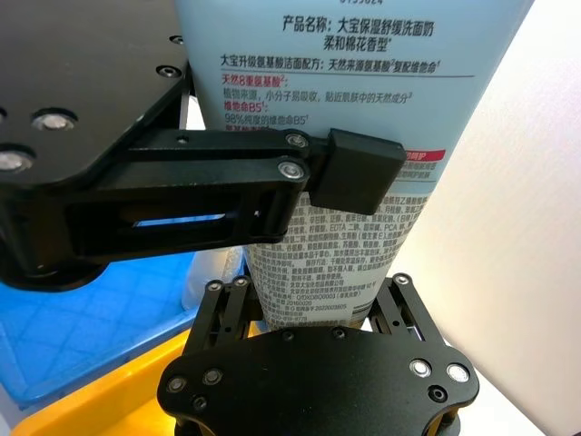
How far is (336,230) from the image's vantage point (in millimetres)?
104

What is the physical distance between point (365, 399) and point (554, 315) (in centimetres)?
39.4

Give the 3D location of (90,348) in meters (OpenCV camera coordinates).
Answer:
(-0.178, 0.115, 0.311)

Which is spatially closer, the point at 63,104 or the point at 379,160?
the point at 63,104

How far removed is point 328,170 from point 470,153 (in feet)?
1.28

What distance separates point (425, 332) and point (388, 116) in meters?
0.09

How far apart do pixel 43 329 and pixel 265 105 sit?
33.4 centimetres

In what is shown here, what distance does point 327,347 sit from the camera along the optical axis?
0.377 feet

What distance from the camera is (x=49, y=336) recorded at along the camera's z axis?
30.7 cm

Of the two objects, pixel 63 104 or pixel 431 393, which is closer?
pixel 63 104

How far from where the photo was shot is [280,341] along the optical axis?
11.8cm

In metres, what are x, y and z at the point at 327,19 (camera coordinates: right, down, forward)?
(0.007, -0.041, 0.073)

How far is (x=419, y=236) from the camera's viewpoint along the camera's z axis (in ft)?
1.61

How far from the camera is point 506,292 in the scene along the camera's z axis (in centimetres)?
41.9

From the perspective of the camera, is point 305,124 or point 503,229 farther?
point 503,229

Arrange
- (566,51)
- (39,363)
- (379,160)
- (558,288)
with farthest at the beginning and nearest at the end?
(558,288), (566,51), (39,363), (379,160)

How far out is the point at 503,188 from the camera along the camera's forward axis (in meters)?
0.40

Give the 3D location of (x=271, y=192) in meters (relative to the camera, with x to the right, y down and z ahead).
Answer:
(-0.005, -0.006, 0.079)

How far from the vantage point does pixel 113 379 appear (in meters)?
0.23

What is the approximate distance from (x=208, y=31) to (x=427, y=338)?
119mm

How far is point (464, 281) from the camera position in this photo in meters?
0.46

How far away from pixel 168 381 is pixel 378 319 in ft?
0.26

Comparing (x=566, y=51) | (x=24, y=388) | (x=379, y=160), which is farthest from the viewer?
(x=566, y=51)
